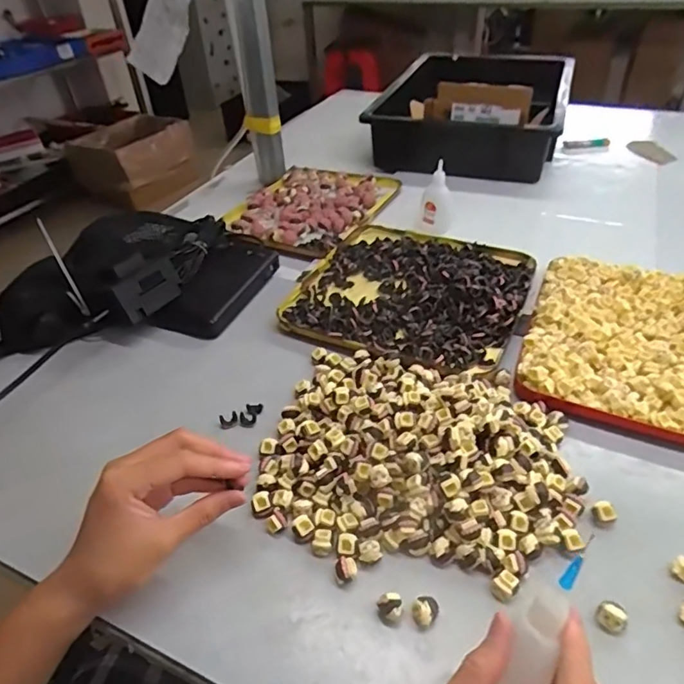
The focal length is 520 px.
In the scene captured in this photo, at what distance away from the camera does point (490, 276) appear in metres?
0.60

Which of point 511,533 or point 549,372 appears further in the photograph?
point 549,372

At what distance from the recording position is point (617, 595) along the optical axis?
0.34m

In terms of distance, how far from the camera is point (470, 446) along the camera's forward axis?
1.260 ft

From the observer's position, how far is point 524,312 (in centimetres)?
54.5

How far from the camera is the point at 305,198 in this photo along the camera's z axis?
0.79 m

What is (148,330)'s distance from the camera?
57.1cm

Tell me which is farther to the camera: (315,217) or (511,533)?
(315,217)

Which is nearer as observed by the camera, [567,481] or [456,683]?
[456,683]

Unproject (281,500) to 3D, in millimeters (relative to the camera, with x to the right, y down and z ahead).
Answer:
(-46, 120, 390)

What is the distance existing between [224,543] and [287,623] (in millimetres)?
75

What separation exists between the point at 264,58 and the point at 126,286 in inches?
17.35

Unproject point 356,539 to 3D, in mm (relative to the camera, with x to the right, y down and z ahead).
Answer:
(10, 139, 363)

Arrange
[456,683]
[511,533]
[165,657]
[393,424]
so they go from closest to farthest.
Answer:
[456,683], [165,657], [511,533], [393,424]

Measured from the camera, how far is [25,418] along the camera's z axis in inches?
19.04

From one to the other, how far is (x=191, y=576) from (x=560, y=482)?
279 millimetres

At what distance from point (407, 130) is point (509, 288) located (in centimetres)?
40.1

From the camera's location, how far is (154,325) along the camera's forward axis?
0.57m

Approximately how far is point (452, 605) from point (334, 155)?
98.6 cm

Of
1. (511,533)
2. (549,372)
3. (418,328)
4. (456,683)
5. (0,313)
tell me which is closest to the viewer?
(456,683)

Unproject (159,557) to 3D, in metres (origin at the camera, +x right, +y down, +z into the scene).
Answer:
(-0.115, 0.135, 0.323)

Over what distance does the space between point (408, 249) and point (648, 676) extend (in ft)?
1.56

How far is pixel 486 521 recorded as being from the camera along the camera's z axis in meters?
0.36
